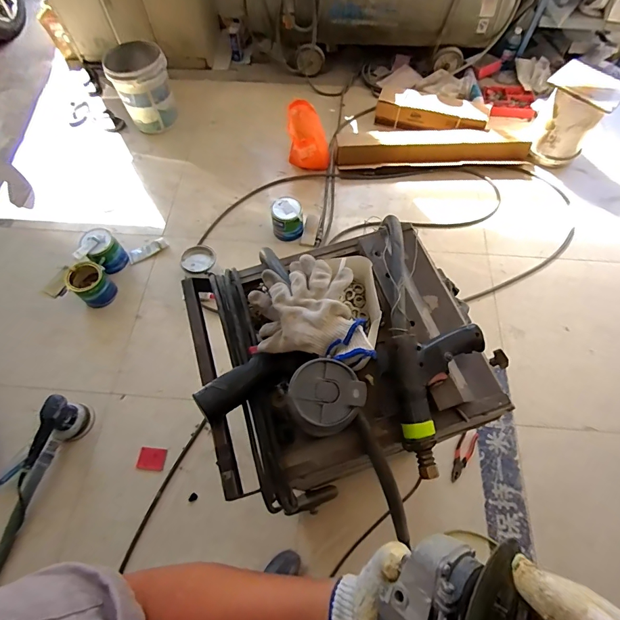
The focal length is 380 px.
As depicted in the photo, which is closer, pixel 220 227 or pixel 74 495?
pixel 74 495

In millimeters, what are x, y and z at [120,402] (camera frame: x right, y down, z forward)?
(-768, 374, 1535)

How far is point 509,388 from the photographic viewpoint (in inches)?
62.38

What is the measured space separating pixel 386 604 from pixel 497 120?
2.656 metres

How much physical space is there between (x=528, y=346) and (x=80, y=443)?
1863mm

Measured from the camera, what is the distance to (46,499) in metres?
1.349

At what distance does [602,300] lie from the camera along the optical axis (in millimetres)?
1736

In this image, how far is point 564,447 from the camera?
1.518m

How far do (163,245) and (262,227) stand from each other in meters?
0.496

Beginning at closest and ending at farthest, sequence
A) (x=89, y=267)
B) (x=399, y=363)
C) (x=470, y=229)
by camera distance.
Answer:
(x=399, y=363) < (x=89, y=267) < (x=470, y=229)

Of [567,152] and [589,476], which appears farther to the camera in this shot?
[567,152]

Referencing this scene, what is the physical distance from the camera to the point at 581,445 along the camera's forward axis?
5.011 ft

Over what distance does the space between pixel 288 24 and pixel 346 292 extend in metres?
2.372

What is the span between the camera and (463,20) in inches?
86.83

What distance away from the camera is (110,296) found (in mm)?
1728

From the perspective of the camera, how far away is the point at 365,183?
6.767 ft

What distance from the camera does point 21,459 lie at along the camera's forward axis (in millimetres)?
1396

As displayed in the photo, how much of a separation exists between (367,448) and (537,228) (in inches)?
71.41

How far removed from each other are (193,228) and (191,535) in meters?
1.388

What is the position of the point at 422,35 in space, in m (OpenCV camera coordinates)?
(0.669, -1.640, 2.267)

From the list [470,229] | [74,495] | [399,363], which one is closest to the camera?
[399,363]

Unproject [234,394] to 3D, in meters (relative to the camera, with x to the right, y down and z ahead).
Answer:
(-0.111, 0.124, 0.557)

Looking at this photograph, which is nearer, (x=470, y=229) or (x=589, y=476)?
(x=589, y=476)
